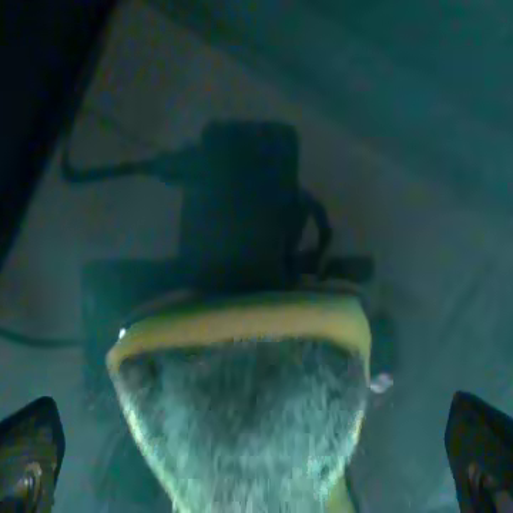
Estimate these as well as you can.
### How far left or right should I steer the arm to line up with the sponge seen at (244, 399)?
0.2 cm to the left

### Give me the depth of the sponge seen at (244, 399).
9.9 cm

